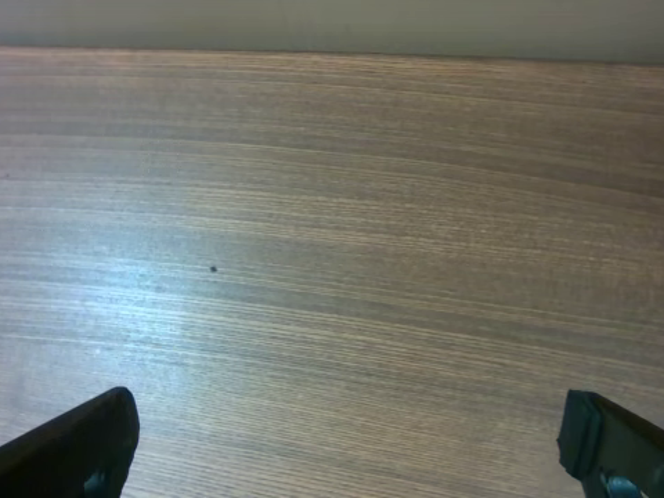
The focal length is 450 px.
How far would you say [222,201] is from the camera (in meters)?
0.376

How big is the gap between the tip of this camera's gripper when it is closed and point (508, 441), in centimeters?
23.9

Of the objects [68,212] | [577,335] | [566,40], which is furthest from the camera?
[68,212]

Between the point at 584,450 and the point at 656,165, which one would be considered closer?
the point at 584,450

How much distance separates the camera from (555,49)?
0.371 meters

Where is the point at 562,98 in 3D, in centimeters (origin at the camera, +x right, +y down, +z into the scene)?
(18.8, -12.3, 35.4)

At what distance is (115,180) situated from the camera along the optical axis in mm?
400

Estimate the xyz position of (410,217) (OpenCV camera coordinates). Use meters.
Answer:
(0.061, -0.024, 0.344)

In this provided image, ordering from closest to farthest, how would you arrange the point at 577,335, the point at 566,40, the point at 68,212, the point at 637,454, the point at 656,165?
the point at 637,454
the point at 577,335
the point at 656,165
the point at 566,40
the point at 68,212

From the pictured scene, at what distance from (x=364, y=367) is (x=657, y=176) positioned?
0.860 ft

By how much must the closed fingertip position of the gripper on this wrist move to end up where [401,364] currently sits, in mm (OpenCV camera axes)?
(44, 46, 217)

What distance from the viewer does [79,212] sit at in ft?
1.299

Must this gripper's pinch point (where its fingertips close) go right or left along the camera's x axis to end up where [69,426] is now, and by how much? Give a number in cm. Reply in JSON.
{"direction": "left", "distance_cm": 4.8}

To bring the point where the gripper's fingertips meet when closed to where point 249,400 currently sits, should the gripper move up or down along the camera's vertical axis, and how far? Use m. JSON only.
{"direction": "down", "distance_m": 0.073}

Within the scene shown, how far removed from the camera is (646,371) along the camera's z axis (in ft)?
0.932

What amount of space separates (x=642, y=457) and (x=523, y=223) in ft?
0.920

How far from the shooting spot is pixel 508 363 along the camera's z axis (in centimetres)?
30.1

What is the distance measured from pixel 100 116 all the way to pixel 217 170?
0.136 meters

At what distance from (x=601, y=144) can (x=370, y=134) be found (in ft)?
0.598

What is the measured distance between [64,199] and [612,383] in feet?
1.492

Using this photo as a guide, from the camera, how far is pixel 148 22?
42.5 cm

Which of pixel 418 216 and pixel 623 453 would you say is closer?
pixel 623 453

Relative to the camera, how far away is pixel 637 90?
1.136ft

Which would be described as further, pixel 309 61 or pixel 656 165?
pixel 309 61

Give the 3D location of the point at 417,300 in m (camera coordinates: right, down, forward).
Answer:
(0.062, 0.038, 0.324)

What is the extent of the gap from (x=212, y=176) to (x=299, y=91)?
0.350ft

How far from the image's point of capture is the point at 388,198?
0.352 m
